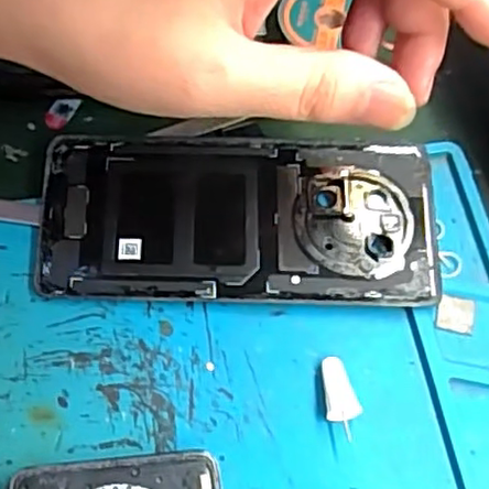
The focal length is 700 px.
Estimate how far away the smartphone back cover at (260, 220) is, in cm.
28.0
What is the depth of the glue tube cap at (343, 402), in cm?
25.4
